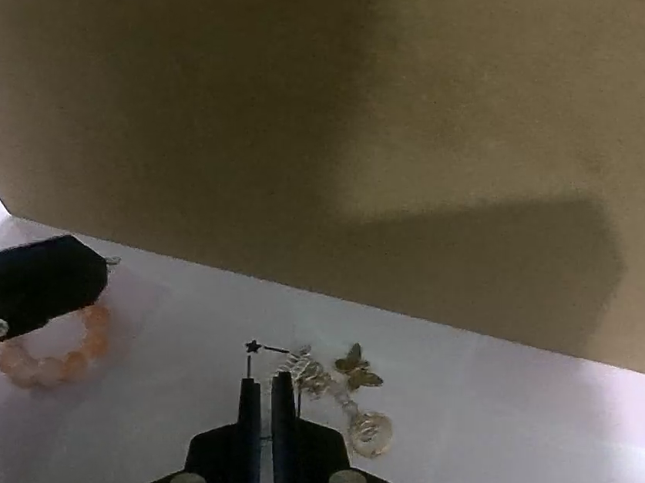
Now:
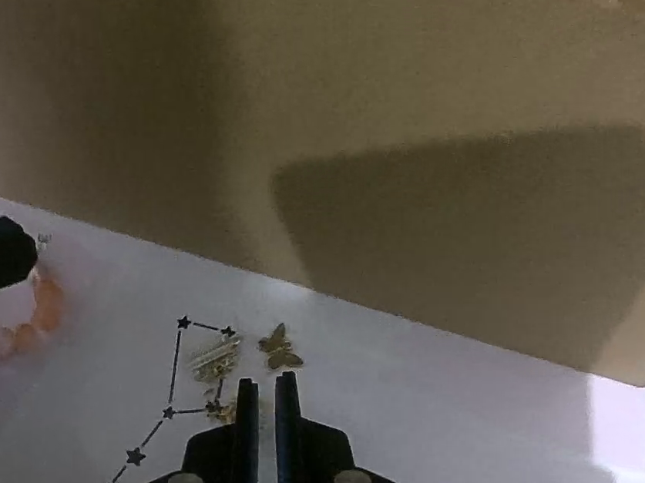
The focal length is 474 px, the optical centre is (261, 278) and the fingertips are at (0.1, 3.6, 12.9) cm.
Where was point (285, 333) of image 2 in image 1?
[361, 353]
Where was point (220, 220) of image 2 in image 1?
[277, 239]
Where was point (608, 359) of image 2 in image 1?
out of view
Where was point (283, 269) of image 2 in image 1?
[353, 289]
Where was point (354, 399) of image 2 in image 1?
[434, 416]
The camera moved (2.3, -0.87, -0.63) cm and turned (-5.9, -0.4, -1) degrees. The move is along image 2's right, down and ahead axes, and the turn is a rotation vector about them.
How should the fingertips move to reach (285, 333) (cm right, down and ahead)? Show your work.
In image 1: (361, 353)
Lens distortion: small
Without the rotation = (361, 353) rotated by (5.9, 0.4, 1) degrees = (362, 305)
Parallax in x = 362 - 285 = 77 px
Pixels from centre = 362 - 261 = 101 px
Depth = (focal length * move right - pixels from centre * move ahead) / parallax = (474 * 2.3 - 101 * (-0.63)) / 77 = (1090.2 - (-63.63)) / 77 = 1153.83 / 77 = 15.0 cm
Right of the camera = (x - centre x) * depth / focal length = (285 - 261) * 15.0 / 474 = 0.8 cm
Down from the camera = (y - centre y) * depth / focal length = (333 - 278) * 15.0 / 474 = 1.7 cm
Offset = (right, down, depth) - fingertips = (0.8, 1.7, 15.0) - (0.1, 3.6, 12.9) = (0.7, -1.9, 2.1) cm
Between the fingers? no
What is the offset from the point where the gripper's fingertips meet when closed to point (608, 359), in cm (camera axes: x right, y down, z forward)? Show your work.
In image 1: out of view, so can't triangulate
Depth by eye: about 11.7 cm
Right of the camera: about 10.8 cm
Down from the camera: about 2.5 cm
Offset = (right, down, depth) - fingertips = (10.8, 2.5, 11.7) - (0.1, 3.6, 12.9) = (10.7, -1.1, -1.2) cm
Between the fingers? no
